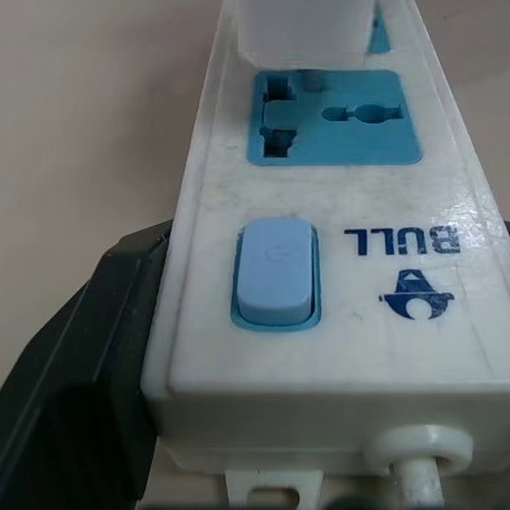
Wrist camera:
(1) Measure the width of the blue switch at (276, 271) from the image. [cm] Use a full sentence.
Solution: The breadth of the blue switch at (276, 271) is about 1.2 centimetres.
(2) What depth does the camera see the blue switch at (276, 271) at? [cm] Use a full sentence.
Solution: In this image, the depth of the blue switch at (276, 271) is roughly 7.5 centimetres.
